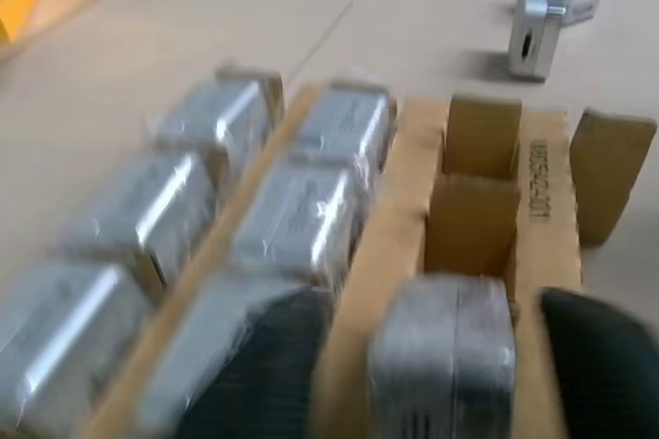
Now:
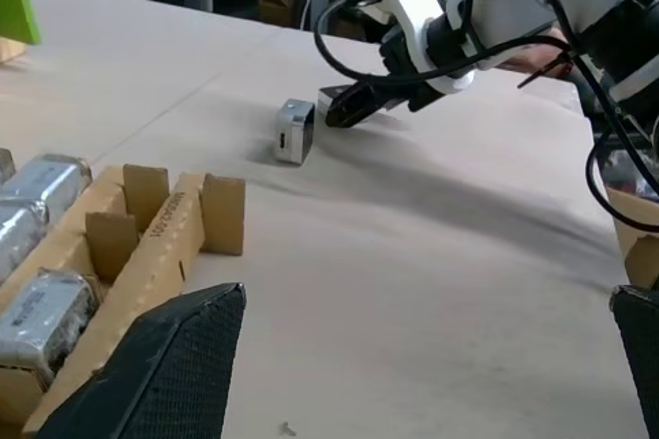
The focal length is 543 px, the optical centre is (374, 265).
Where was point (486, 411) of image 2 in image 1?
out of view
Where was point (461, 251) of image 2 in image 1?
out of view
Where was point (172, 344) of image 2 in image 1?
on the gripper
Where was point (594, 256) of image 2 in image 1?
out of view
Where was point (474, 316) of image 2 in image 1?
out of view
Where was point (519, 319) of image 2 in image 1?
out of view
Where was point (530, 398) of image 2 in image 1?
out of view
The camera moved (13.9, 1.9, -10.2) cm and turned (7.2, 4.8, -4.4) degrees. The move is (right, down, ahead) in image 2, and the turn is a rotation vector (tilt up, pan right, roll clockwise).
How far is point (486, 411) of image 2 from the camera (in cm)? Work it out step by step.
In image 1: out of view, so can't triangulate
Estimated depth ≈ 25.3 cm
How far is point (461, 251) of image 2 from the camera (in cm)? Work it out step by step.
In image 1: out of view, so can't triangulate
Estimated depth ≈ 35.5 cm
